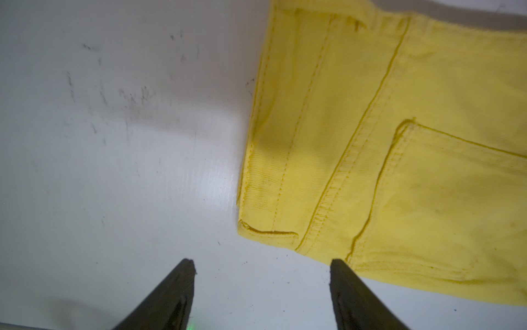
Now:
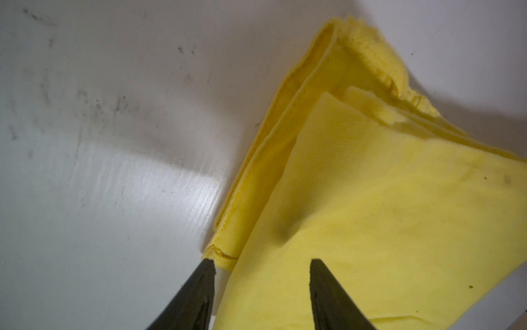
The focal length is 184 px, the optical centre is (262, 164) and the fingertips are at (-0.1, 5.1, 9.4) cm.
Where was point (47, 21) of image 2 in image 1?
[95, 48]
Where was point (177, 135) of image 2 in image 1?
[186, 109]
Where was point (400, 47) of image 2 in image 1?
out of view
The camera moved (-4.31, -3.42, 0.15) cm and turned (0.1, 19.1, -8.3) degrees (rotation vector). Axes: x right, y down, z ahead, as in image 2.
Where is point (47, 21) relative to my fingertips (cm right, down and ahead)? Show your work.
Match in image 1: (95, 48)
Lens distortion: small
Without the rotation = (95, 48) rotated by (-0.1, -19.1, 8.3) degrees = (-38, -50)
Shift in x = -38 - 47 = -85 px
Pixels from centre = -38 - 262 = -300 px
Depth = (focal length · move right - pixels from centre · move ahead) / shift = (184 · (-4.31) - (-300) · 0.15) / (-85) = (-793.04 - (-45)) / (-85) = -748.04 / (-85) = 8.8 cm
Right of the camera ≈ -10.3 cm
Down from the camera ≈ -6.4 cm
From the fingertips = (right, down, depth) - fingertips = (-10.3, -6.4, 8.8) - (-0.1, 5.1, 9.4) = (-10.2, -11.5, -0.6) cm
Is that point where the fingertips would close? no
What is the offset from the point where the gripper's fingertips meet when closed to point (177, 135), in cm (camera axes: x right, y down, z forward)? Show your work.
Match in image 1: (186, 109)
Lens distortion: small
Without the rotation = (186, 109) rotated by (-0.1, -19.1, 8.3) degrees = (111, 79)
Shift in x = 111 - 177 = -66 px
Pixels from centre = 111 - 262 = -151 px
Depth = (focal length · move right - pixels from centre · move ahead) / shift = (184 · (-4.31) - (-151) · 0.15) / (-66) = (-793.04 - (-22.65)) / (-66) = -770.39 / (-66) = 11.7 cm
Right of the camera = (x - centre x) · depth / focal length = (177 - 262) · 11.7 / 184 = -5.4 cm
Down from the camera = (y - centre y) · depth / focal length = (135 - 164) · 11.7 / 184 = -1.8 cm
From the fingertips = (right, down, depth) - fingertips = (-5.4, -1.8, 11.7) - (-0.1, 5.1, 9.4) = (-5.3, -6.9, 2.3) cm
Is that point where the fingertips would close? no
